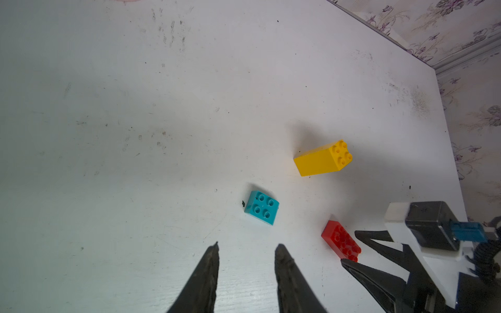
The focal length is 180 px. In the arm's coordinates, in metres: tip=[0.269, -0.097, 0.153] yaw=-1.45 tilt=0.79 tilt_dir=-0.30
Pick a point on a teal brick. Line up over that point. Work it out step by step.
Teal brick: at (261, 207)
Where the gripper would land: (203, 222)
Error right in the picture ≈ 0.076 m
Error up in the picture ≈ 0.017 m
Picture right, in the arm's axes = (cos(yaw), sin(yaw)) = (cos(-1.45), sin(-1.45)) = (0.121, -0.993)
Picture up, in the arm's axes = (-sin(yaw), cos(yaw)) = (0.993, 0.121)
Move = error right * picture right + error up * picture up = 0.076 * (0.121, -0.993) + 0.017 * (0.993, 0.121) = (0.026, -0.073) m
Target = tip + move = (0.269, -0.097) + (0.026, -0.073) = (0.295, -0.170) m
Distance to move = sqrt(0.026^2 + (-0.073)^2) = 0.077 m
Already lined up (within 0.02 m)? 0.077 >= 0.02, so no
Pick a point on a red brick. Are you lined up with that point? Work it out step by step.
Red brick: at (341, 241)
Where the gripper would land: (203, 222)
Error right in the picture ≈ 0.219 m
Error up in the picture ≈ -0.036 m
Picture right, in the arm's axes = (cos(yaw), sin(yaw)) = (cos(-1.45), sin(-1.45)) = (0.121, -0.993)
Picture up, in the arm's axes = (-sin(yaw), cos(yaw)) = (0.993, 0.121)
Move = error right * picture right + error up * picture up = 0.219 * (0.121, -0.993) + (-0.036) * (0.993, 0.121) = (-0.009, -0.222) m
Target = tip + move = (0.269, -0.097) + (-0.009, -0.222) = (0.260, -0.319) m
Distance to move = sqrt((-0.009)^2 + (-0.222)^2) = 0.222 m
Lined up (within 0.02 m)? 0.222 >= 0.02, so no
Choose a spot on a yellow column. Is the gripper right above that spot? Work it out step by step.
Yellow column: at (322, 158)
Where the gripper would land: (203, 222)
Error right in the picture ≈ 0.153 m
Error up in the picture ≈ 0.079 m
Picture right, in the arm's axes = (cos(yaw), sin(yaw)) = (cos(-1.45), sin(-1.45)) = (0.121, -0.993)
Picture up, in the arm's axes = (-sin(yaw), cos(yaw)) = (0.993, 0.121)
Move = error right * picture right + error up * picture up = 0.153 * (0.121, -0.993) + 0.079 * (0.993, 0.121) = (0.097, -0.142) m
Target = tip + move = (0.269, -0.097) + (0.097, -0.142) = (0.366, -0.239) m
Distance to move = sqrt(0.097^2 + (-0.142)^2) = 0.172 m
Lined up (within 0.02 m)? 0.172 >= 0.02, so no
